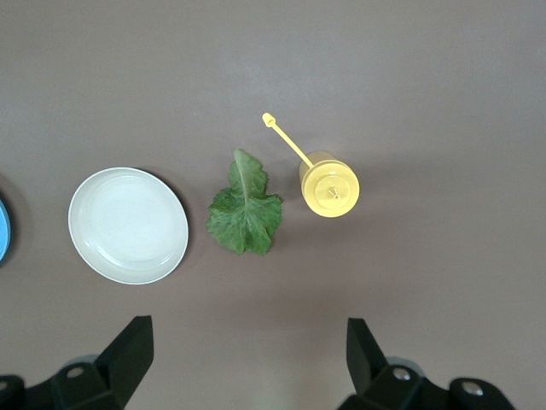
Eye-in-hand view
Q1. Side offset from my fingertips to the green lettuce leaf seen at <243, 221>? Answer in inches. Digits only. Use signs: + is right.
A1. -1.4

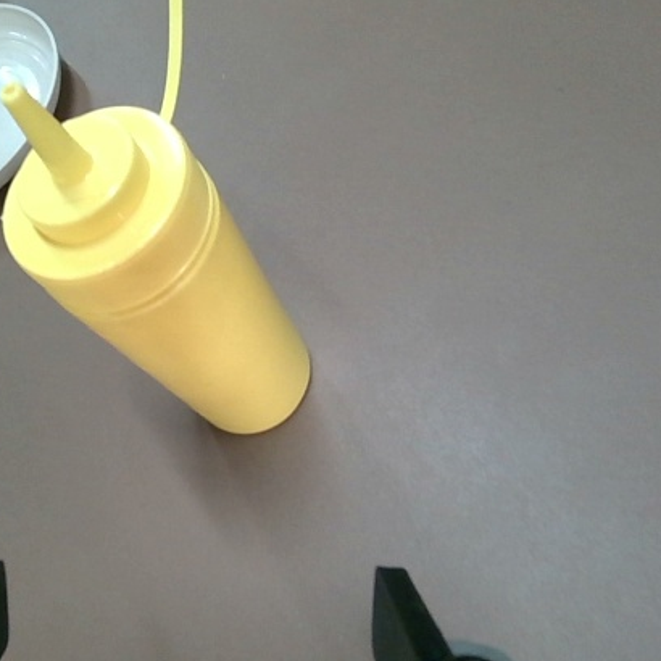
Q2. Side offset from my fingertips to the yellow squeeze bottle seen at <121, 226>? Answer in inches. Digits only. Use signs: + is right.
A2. -0.8

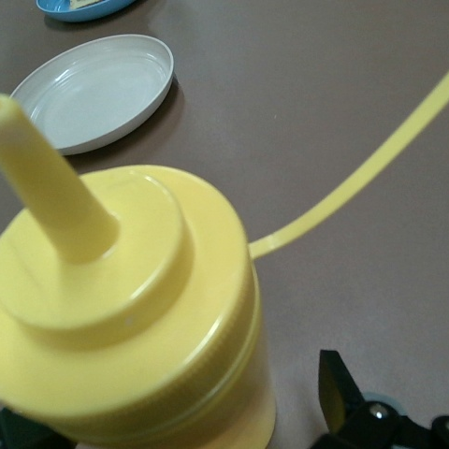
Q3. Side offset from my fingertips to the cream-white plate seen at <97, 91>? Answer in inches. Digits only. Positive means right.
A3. -6.0

